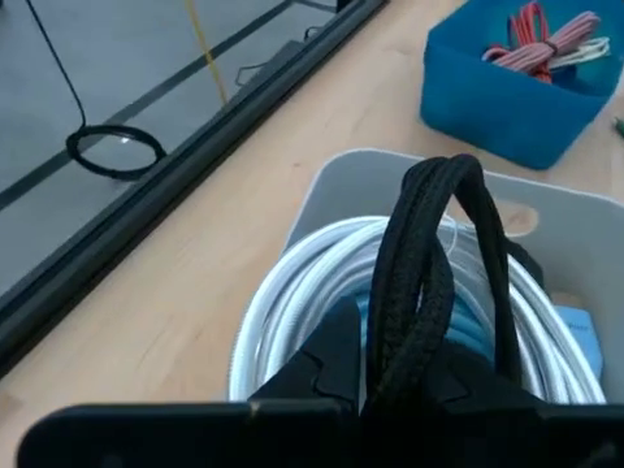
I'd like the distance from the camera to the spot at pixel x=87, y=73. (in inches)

76.5

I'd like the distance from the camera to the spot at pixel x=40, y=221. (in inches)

54.8

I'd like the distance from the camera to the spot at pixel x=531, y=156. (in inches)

11.7

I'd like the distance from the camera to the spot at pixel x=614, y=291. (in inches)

7.8

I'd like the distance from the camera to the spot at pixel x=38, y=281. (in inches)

8.2

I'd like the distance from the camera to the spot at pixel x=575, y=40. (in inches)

13.1

